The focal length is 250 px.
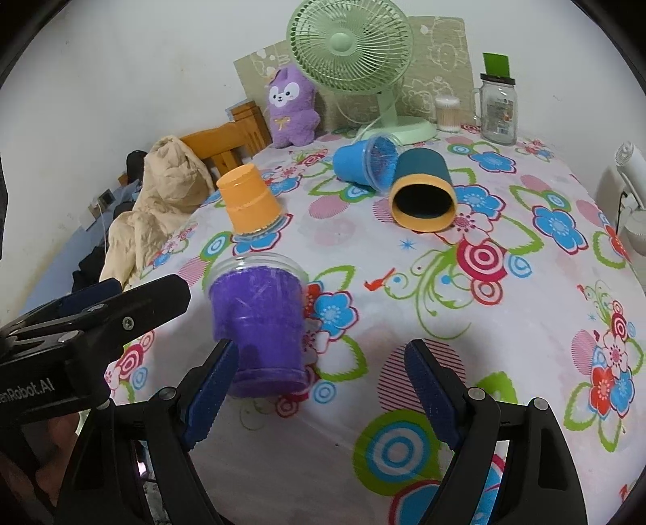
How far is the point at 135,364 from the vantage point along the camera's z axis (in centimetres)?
21.1

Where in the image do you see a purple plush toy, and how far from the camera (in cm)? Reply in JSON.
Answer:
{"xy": [291, 107], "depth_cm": 47.2}

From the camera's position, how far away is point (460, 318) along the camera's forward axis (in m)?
0.159

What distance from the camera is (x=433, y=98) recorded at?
425 millimetres

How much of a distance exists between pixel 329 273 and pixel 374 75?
33.7 cm

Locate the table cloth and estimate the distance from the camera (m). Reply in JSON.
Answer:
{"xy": [363, 242], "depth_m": 0.241}

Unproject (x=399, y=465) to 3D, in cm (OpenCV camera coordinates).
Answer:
(4.5, 10.9, 10.8)

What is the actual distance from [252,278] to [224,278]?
2.1cm

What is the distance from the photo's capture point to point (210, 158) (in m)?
0.737

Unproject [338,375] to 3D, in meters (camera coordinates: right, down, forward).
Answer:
(0.012, 0.068, 0.159)

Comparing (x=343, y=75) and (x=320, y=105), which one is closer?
(x=343, y=75)

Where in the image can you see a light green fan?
(351,53)

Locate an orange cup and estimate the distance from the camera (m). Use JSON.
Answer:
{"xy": [248, 200], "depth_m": 0.271}

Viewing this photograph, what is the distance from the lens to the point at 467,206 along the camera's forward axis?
239mm

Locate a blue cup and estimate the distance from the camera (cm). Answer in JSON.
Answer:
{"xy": [363, 164], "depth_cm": 26.0}

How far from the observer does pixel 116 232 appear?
0.465 m

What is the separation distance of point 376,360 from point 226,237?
10.23 inches

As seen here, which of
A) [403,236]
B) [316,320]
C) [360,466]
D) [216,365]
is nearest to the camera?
[216,365]

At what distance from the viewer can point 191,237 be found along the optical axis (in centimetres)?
36.4

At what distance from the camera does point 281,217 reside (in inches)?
12.14

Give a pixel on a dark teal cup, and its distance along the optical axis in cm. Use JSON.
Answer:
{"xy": [424, 190], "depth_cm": 25.8}

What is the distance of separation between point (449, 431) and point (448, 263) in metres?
0.161

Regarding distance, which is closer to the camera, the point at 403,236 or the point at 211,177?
the point at 403,236
